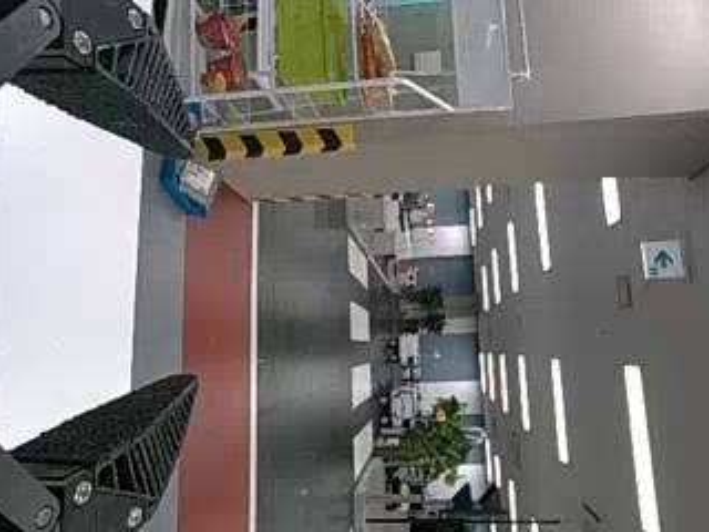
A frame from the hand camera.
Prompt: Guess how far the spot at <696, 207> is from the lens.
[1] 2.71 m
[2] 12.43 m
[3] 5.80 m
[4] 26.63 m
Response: 1

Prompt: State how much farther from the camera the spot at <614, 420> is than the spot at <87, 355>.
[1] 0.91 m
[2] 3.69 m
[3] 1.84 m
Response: 2

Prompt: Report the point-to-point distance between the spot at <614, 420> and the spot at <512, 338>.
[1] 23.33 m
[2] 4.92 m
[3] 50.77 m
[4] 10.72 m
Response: 2

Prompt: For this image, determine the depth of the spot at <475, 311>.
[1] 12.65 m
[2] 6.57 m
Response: 1

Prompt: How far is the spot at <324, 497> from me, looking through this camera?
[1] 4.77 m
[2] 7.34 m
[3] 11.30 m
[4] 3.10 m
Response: 1

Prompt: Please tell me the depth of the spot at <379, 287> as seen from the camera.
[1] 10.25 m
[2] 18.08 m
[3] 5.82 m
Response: 1

